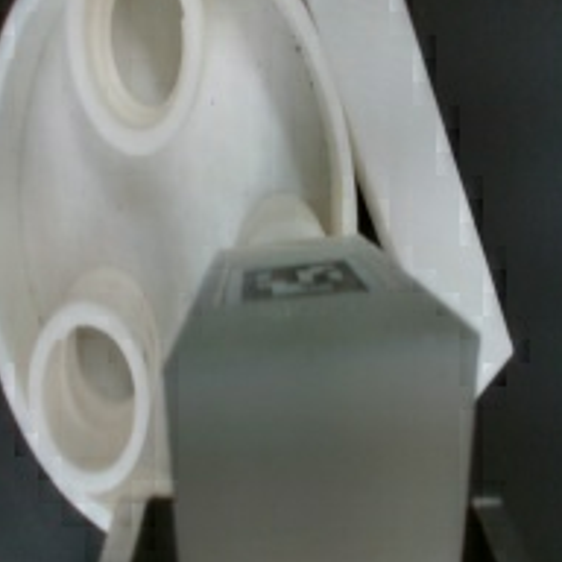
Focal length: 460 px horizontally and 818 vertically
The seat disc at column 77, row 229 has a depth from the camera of 142 mm.
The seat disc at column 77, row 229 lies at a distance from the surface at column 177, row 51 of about 44 mm.
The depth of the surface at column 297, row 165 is 143 mm.
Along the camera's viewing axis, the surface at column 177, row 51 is 136 mm out.
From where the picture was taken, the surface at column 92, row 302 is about 130 mm away.
